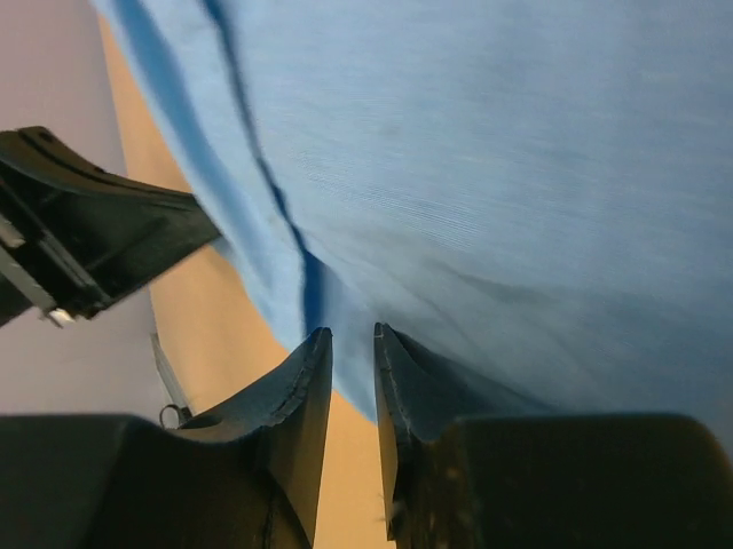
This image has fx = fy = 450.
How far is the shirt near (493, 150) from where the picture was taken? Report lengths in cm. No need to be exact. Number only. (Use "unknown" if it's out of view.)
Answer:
9
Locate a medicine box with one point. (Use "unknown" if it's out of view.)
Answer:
unknown
